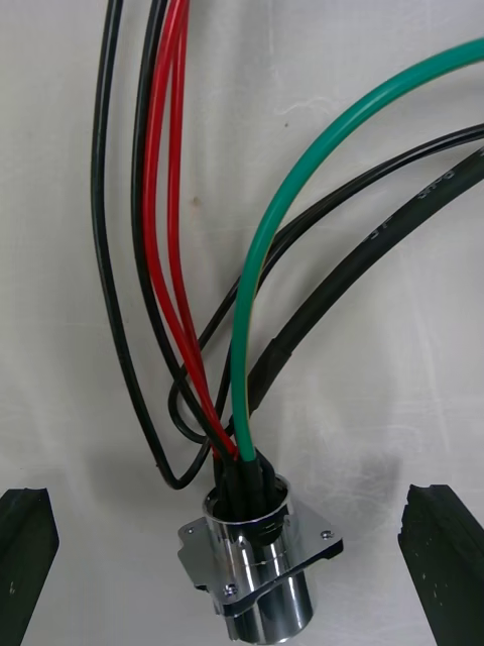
pixel 322,423 distance to camera	4 in
pixel 464,409 observed depth	4 in
closer to viewer pixel 55,588 vs pixel 51,401	Pixel 51,401
pixel 322,88 camera range	3 in
